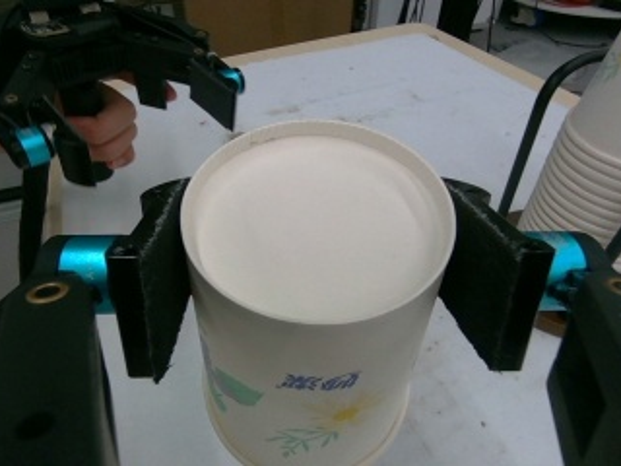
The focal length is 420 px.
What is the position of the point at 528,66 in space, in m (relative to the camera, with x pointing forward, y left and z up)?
(2.171, -1.077, 0.825)

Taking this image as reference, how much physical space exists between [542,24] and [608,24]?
1.142 ft

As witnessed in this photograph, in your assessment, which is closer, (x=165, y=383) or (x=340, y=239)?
(x=340, y=239)

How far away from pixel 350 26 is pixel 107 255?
2121 millimetres

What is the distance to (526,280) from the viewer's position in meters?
0.074

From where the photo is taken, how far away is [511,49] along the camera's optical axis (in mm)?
2335

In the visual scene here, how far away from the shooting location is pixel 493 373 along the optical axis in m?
0.238

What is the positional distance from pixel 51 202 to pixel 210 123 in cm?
17.4

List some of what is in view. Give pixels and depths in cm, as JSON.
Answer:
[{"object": "white paper cup", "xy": [317, 233], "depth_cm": 8.4}]

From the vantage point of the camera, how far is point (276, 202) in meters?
0.085

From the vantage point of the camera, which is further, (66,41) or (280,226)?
(66,41)

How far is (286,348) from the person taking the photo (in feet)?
0.253

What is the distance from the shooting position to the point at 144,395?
22.3cm

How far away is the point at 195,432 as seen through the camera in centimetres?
21.0

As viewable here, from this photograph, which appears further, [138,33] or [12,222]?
[12,222]

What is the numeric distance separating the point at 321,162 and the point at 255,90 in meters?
0.437

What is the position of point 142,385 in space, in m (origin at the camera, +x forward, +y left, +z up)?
(0.227, 0.093, -0.085)

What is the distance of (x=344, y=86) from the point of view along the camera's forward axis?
0.503 metres
